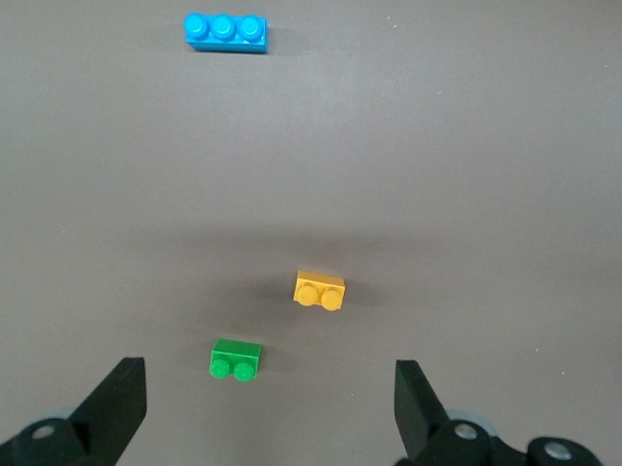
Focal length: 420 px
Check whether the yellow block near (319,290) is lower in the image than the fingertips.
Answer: No.
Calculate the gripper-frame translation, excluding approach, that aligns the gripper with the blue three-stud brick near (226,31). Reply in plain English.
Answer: Jog 2.9 in to the left and 9.4 in up.
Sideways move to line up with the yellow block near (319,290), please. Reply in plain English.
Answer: 1.4 in to the right to line up with the yellow block near (319,290).
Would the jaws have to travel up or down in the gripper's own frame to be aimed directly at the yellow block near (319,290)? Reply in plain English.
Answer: In the gripper's own frame, pointing straight at the yellow block near (319,290) requires the gripper to move down.
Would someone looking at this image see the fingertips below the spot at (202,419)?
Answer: No.
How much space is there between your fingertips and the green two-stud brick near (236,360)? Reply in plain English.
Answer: approx 16.4 in
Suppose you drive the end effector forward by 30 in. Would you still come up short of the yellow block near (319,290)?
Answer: No
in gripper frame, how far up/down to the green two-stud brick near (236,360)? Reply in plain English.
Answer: In the end effector's frame, the vertical correction needed to align with the green two-stud brick near (236,360) is 6.7 in down.
